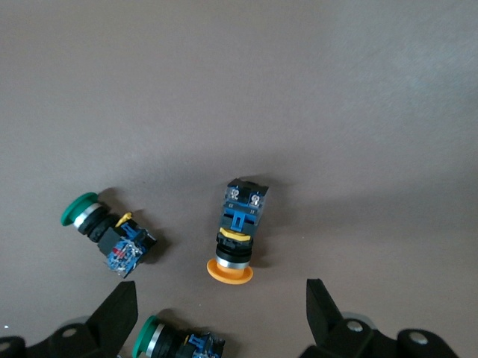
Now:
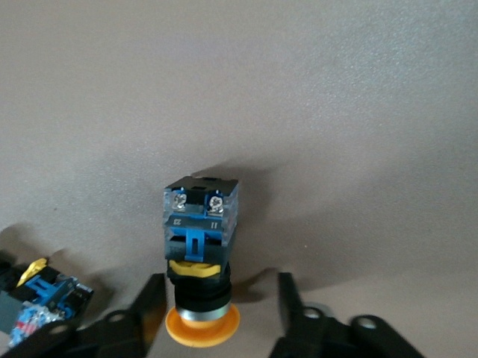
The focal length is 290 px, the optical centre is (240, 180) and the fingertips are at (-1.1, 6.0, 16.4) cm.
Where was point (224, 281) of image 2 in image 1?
[250, 247]
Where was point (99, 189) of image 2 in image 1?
[176, 175]
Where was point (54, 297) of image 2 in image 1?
[136, 238]
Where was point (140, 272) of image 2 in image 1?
[190, 234]
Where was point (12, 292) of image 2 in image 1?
[114, 229]
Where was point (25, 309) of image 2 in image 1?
[121, 241]
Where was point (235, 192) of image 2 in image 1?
[266, 194]
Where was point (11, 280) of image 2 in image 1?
[112, 221]
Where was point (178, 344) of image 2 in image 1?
[213, 278]
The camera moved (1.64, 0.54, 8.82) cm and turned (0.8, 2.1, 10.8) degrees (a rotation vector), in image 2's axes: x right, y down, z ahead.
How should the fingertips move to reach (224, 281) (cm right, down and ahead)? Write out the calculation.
Match in image 1: (250, 247)
Lens distortion: small
Without the rotation = (250, 247) rotated by (-0.8, -2.1, -10.8) degrees = (252, 249)
Shift in y = 249 - 281 = -32 px
Pixels from centre = 249 - 180 = 69 px
Depth = (focal length * move down - pixels from centre * move ahead) / shift = (290 * 0.54 - 69 * 8.82) / (-32) = (156.6 - 608.58) / (-32) = -451.98 / (-32) = 14.1 cm
Right of the camera = (x - centre x) * depth / focal length = (224 - 240) * 14.1 / 290 = -0.8 cm
Down from the camera = (y - centre y) * depth / focal length = (281 - 180) * 14.1 / 290 = 4.9 cm
From the fingertips = (right, down, depth) - fingertips = (-0.8, 4.9, 14.1) - (-1.1, 6.0, 16.4) = (0.3, -1.1, -2.3) cm
Between the fingers? maybe
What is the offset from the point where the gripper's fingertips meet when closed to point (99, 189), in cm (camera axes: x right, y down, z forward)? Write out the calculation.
Match in image 1: (176, 175)
Lens distortion: small
Without the rotation = (176, 175) rotated by (-0.8, -2.1, -10.8) degrees = (165, 192)
Shift in x = 165 - 99 = 66 px
Pixels from centre = 165 - 240 = -75 px
Depth = (focal length * move right - pixels from centre * move ahead) / shift = (290 * 1.64 - (-75) * 8.82) / 66 = (475.6 - (-661.5)) / 66 = 1137.1 / 66 = 17.2 cm
Right of the camera = (x - centre x) * depth / focal length = (99 - 240) * 17.2 / 290 = -8.4 cm
Down from the camera = (y - centre y) * depth / focal length = (189 - 180) * 17.2 / 290 = 0.5 cm
From the fingertips = (right, down, depth) - fingertips = (-8.4, 0.5, 17.2) - (-1.1, 6.0, 16.4) = (-7.3, -5.5, 0.8) cm
Between the fingers? no
